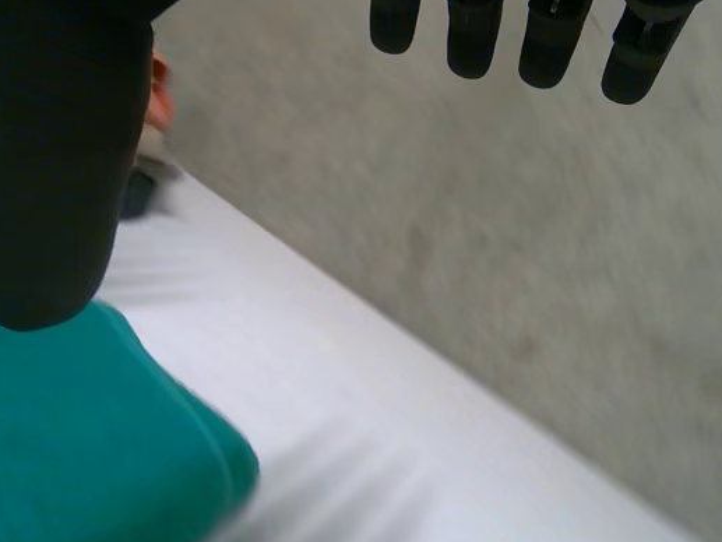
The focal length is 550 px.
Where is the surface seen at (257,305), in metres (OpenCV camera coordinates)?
(-0.100, 0.033, 0.536)

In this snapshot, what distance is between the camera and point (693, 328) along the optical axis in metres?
0.58

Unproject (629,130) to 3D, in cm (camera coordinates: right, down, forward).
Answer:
(29.8, -15.6, 60.3)

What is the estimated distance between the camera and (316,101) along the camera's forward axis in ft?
2.50

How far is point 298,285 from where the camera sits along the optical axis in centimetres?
65.4

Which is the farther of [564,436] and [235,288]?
[564,436]

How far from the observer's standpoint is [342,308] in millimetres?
665

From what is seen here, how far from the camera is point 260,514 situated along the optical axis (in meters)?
0.29

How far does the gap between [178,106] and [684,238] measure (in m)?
0.73

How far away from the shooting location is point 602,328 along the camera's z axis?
2.041ft

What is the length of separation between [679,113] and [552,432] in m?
0.39

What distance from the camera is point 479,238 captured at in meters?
0.68

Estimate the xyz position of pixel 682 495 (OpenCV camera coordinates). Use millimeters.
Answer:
(353, 247, 594)

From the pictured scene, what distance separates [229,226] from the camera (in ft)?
2.36

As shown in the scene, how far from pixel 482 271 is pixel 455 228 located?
0.208 feet

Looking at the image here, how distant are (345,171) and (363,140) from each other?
0.05 meters

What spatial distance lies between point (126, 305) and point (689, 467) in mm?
593

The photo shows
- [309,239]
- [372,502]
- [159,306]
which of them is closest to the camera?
[372,502]

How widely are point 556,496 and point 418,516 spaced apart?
0.20m

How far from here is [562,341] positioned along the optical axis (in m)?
0.64

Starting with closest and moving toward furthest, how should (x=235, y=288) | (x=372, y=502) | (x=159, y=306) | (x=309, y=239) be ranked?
1. (x=372, y=502)
2. (x=159, y=306)
3. (x=235, y=288)
4. (x=309, y=239)

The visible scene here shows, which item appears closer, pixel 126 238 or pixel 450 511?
pixel 450 511
